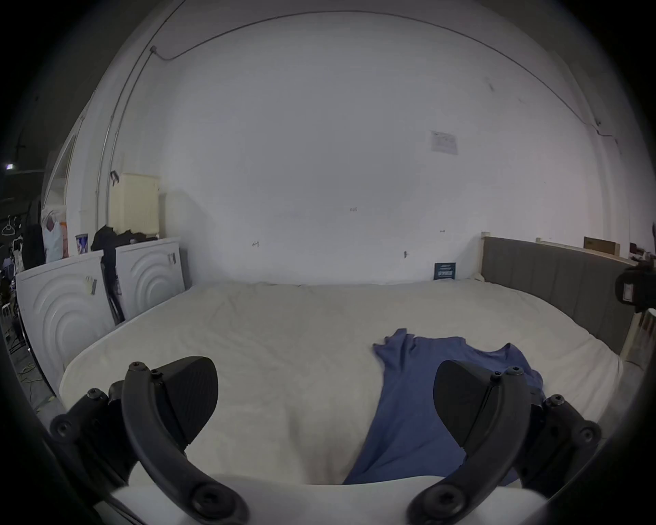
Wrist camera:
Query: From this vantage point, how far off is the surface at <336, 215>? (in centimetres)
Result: 117.5
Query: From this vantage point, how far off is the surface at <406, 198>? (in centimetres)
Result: 113.0
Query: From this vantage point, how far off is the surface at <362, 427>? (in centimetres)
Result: 27.0
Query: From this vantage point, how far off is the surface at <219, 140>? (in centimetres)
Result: 110.4
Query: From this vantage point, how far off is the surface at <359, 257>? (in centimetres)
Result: 121.1
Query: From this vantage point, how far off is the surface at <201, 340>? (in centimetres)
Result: 51.7
